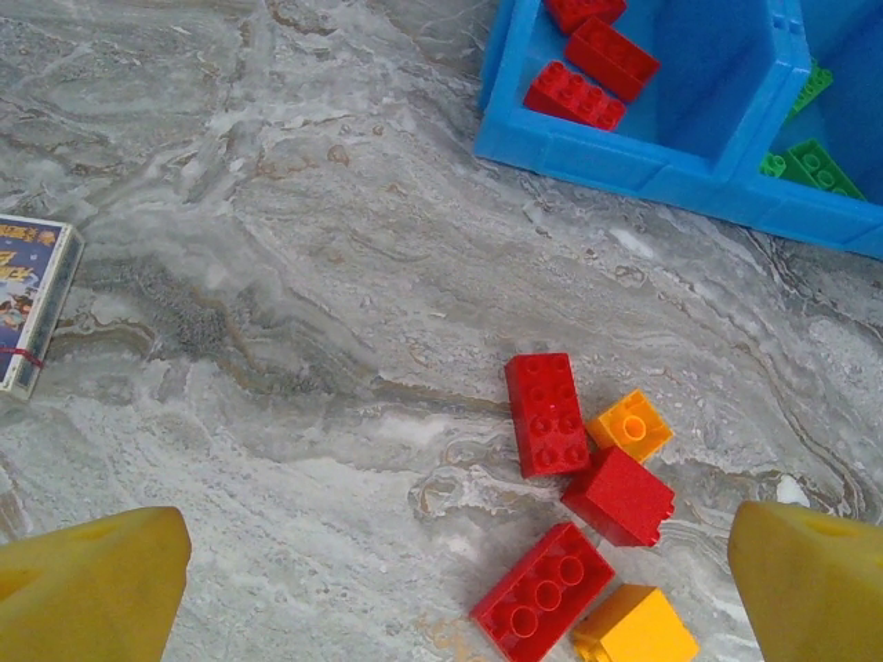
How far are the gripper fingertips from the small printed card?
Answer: 26.0 cm
